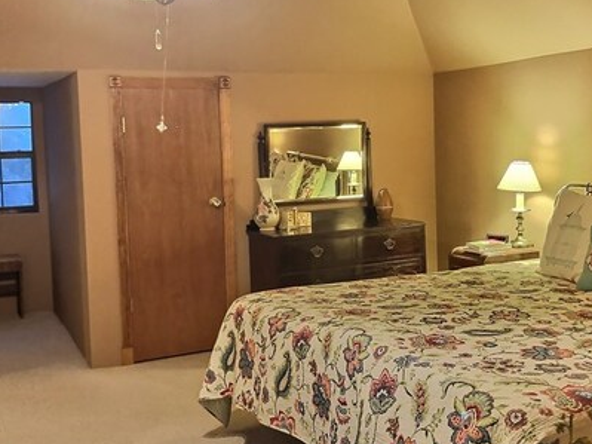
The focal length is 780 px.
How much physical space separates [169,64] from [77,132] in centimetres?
72

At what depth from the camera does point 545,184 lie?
16.1ft

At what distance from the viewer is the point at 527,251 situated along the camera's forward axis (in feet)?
15.8

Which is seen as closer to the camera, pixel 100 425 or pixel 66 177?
pixel 100 425

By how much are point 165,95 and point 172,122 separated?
0.18 meters

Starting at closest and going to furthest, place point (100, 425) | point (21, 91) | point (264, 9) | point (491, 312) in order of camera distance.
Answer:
1. point (491, 312)
2. point (100, 425)
3. point (264, 9)
4. point (21, 91)

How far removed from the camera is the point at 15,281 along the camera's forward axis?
6422mm

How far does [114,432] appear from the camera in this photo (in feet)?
12.7

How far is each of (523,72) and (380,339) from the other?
9.48 feet

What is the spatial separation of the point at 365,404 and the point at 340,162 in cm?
316

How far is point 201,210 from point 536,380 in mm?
3259

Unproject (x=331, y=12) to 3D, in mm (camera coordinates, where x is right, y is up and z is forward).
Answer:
(234, 1378, 5058)

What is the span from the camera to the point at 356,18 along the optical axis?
5180mm

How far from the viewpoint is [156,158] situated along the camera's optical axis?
5016mm

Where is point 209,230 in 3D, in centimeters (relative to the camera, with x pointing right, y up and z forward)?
(-57, -6, 522)

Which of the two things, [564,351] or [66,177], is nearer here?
[564,351]

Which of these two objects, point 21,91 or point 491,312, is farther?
point 21,91

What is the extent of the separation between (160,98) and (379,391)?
2997mm

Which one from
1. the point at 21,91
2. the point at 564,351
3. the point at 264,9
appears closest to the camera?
the point at 564,351

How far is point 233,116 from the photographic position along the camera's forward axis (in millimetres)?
5251

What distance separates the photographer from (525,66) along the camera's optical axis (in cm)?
496

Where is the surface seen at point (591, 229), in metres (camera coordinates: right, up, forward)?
(1.43, -0.04, 3.71)

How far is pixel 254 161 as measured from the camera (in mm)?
5346
